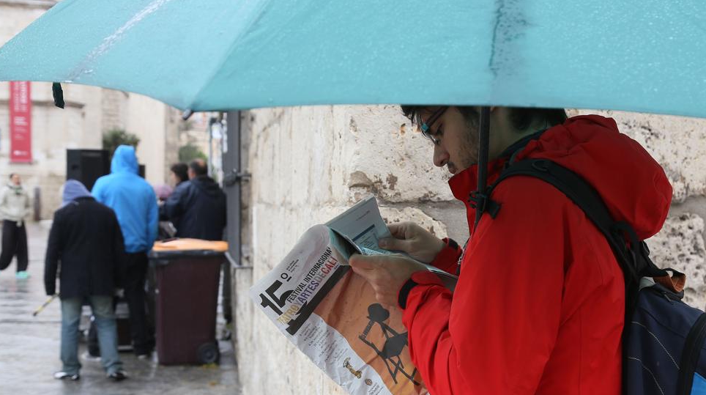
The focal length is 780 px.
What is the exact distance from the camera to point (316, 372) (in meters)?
2.32

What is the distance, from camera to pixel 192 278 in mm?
6893

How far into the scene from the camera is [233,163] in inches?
254

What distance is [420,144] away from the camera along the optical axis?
6.63ft

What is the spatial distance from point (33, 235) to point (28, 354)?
17.5 meters

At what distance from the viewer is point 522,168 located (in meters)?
1.22

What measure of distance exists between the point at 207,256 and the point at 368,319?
541cm

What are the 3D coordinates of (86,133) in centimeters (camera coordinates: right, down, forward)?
(-1139, -276, 3404)

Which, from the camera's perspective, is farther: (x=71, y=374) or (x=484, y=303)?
(x=71, y=374)

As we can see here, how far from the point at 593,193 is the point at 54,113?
34.4 meters

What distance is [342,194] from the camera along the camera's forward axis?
2.04 m

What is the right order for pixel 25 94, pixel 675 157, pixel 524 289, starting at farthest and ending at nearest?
pixel 25 94
pixel 675 157
pixel 524 289

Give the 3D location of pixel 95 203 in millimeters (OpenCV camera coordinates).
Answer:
(-2075, 47, 6431)

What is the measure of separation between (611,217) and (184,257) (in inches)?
233

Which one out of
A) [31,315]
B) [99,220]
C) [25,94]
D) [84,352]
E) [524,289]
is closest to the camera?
[524,289]

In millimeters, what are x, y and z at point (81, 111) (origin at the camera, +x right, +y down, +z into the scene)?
(-11380, -3601, 33477)

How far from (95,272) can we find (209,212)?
179 cm

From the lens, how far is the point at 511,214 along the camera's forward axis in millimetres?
1166

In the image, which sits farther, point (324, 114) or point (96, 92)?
point (96, 92)

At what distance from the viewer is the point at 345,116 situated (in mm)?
2028

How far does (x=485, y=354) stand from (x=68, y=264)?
5.67 m

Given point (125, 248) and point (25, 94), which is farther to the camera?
point (25, 94)

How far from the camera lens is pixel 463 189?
1.43 m
